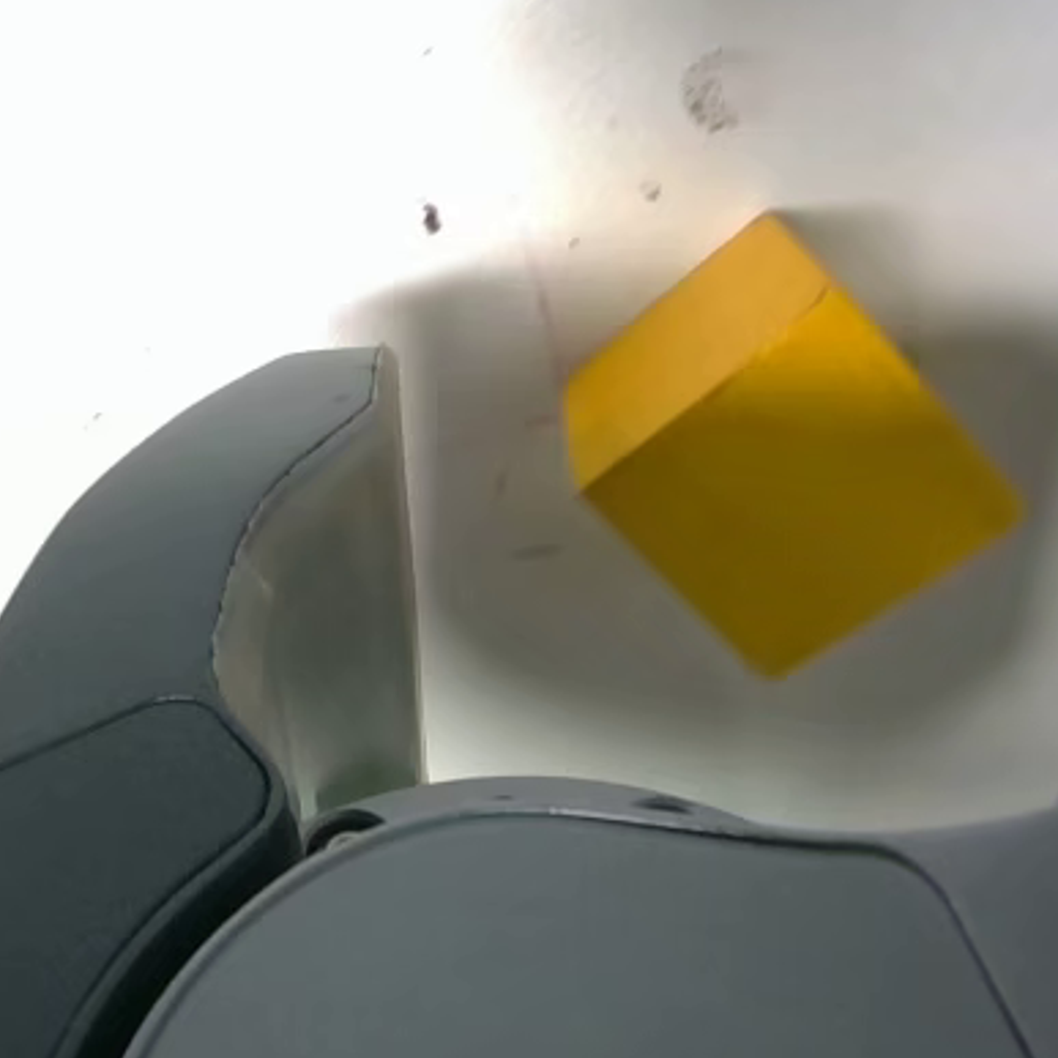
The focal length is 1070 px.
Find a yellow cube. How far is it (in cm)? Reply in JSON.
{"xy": [783, 444], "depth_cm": 13.0}
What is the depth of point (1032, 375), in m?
0.163
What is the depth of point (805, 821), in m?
0.204
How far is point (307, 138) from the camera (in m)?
0.159
